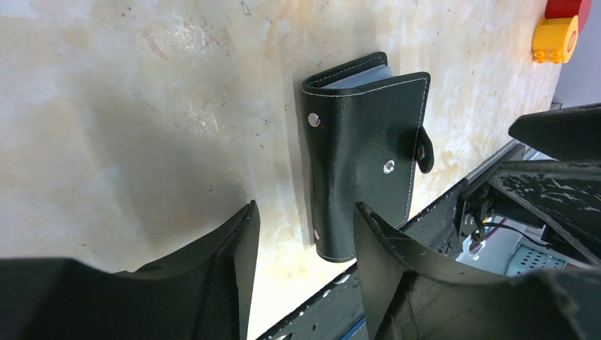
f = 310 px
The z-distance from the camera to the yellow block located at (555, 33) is 34.9cm.
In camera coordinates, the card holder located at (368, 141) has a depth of 16.0cm.
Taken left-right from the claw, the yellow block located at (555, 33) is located 28.8cm right.
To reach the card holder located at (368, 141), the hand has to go right.
